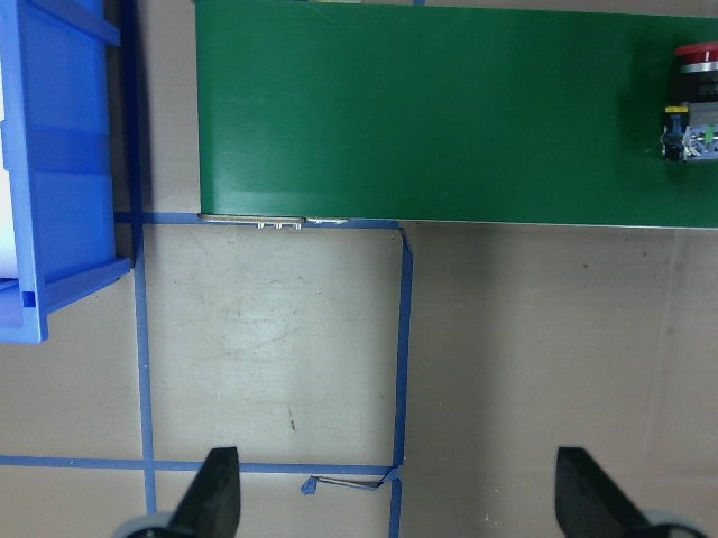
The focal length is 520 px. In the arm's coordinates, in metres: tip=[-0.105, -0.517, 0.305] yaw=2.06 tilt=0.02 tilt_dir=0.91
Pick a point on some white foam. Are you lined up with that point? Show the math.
White foam: pixel (6, 260)
Where the gripper would land: (374, 288)
Gap right in the picture ~ -0.310 m
Gap up in the picture ~ 0.037 m
Picture right, in the arm's axes = (cos(yaw), sin(yaw)) = (cos(2.06), sin(2.06)) = (-0.470, 0.883)
Picture up, in the arm's axes = (-sin(yaw), cos(yaw)) = (-0.883, -0.470)
Move = gap right * picture right + gap up * picture up = -0.310 * (-0.470, 0.883) + 0.037 * (-0.883, -0.470) = (0.113, -0.291) m
Target = tip + move = (-0.105, -0.517) + (0.113, -0.291) = (0.008, -0.808) m
Length of the move = sqrt(0.113**2 + (-0.291)**2) = 0.312 m
Lined up (within 0.02 m)? 0.312 >= 0.02, so no
